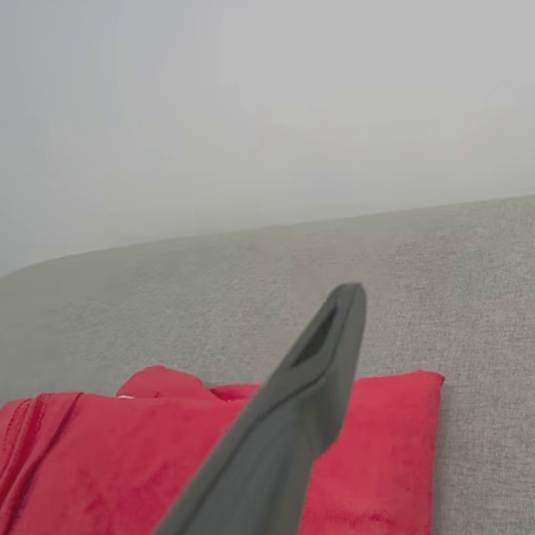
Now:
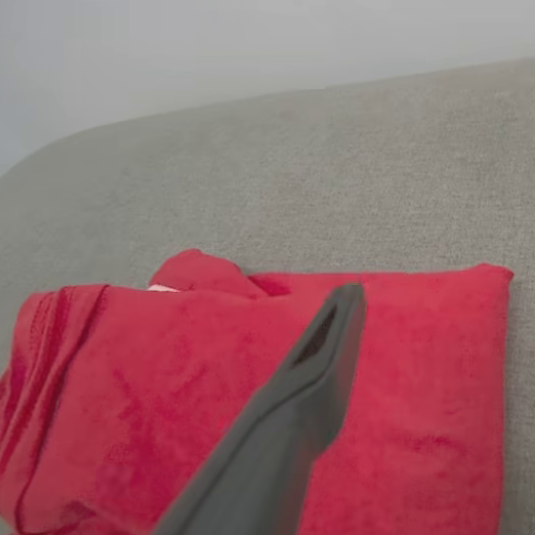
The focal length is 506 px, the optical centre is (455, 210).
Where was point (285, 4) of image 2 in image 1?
[258, 151]
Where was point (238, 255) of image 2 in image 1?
[198, 373]
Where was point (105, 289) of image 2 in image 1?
[79, 396]
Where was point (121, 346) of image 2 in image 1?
[91, 446]
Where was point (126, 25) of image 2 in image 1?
[107, 164]
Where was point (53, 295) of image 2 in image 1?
[30, 401]
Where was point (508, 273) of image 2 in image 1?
[441, 377]
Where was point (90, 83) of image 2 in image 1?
[60, 215]
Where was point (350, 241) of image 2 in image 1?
hidden
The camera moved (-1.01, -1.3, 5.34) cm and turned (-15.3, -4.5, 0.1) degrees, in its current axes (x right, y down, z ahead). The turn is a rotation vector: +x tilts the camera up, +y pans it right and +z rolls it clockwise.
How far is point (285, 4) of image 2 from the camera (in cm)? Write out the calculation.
In image 1: (258, 151)
Lens distortion: small
Corrected for the turn = (258, 151) rotated by (15.3, 4.5, -0.1) degrees = (291, 10)
Disparity in x = 291 − 285 = 6 px, too small to triangulate
Depth by eye ≈ 59.1 cm
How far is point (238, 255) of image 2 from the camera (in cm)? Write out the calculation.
In image 1: (198, 373)
Lens distortion: small
Corrected for the turn = (198, 373) rotated by (15.3, 4.5, -0.1) degrees = (257, 230)
Disparity in y = 230 − 255 = -25 px
Pixels from centre = 230 − 210 = 20 px
Depth = (focal length × move down − pixels from centre × move ahead) ÷ disparity = (506 × (-1.3) − 20 × 5.34) ÷ (-25) = (-657.8 − 106.8) ÷ (-25) = -764.6 ÷ (-25) = 30.6 cm
